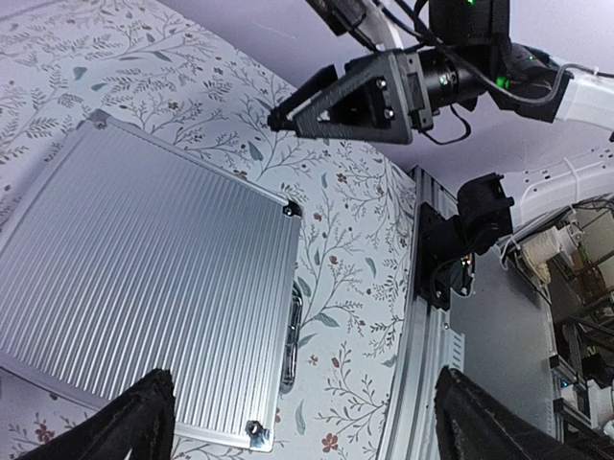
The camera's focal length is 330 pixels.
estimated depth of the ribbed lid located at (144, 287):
7.0 in
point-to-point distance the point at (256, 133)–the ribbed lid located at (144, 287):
11.3 in
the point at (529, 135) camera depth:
21.1 in
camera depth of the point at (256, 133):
16.3 in
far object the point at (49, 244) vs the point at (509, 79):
the point at (509, 79)
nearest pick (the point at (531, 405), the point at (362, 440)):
the point at (362, 440)
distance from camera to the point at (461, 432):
2.9 in
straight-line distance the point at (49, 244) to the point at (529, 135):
29.3 in
